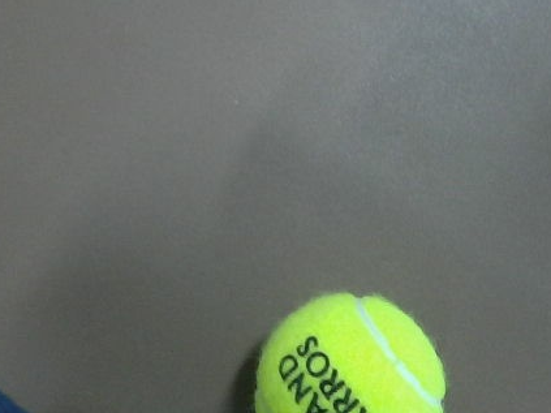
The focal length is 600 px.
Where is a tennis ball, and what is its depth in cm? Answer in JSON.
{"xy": [352, 386], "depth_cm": 19.5}
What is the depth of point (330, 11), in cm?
27.5
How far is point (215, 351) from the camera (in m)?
0.254
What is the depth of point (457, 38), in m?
0.277
